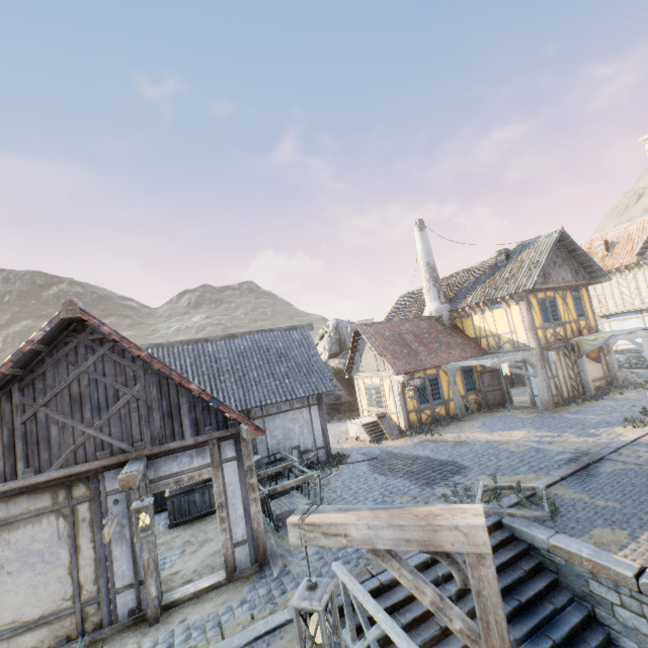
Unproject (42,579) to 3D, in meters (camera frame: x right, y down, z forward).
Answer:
(-4.95, 4.49, 5.69)

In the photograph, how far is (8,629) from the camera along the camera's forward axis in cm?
543

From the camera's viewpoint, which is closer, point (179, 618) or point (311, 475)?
point (179, 618)

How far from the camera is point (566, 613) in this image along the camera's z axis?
5953 millimetres

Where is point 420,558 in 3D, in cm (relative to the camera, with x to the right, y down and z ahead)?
(193, 469, 648)

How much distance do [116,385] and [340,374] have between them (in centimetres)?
1873

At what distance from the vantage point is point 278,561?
7086mm

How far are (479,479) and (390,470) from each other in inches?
119

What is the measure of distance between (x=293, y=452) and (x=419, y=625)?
722 cm

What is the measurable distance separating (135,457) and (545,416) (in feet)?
53.0

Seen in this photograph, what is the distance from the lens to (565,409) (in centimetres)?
1527

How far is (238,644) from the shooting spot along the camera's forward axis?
16.9ft

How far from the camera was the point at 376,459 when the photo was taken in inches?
510

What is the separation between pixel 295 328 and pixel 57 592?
1139 cm

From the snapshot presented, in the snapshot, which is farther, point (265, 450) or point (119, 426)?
point (265, 450)

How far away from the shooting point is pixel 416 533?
2301 millimetres

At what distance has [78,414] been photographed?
19.9 ft

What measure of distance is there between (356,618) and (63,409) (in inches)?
252

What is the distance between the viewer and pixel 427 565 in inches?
253

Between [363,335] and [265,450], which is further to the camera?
[363,335]

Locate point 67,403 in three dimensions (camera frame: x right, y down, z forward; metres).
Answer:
(-4.78, 1.48, 6.04)

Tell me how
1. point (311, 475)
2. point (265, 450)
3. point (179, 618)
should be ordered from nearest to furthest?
point (179, 618)
point (311, 475)
point (265, 450)

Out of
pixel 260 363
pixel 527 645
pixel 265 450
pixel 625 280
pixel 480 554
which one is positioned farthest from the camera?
pixel 625 280
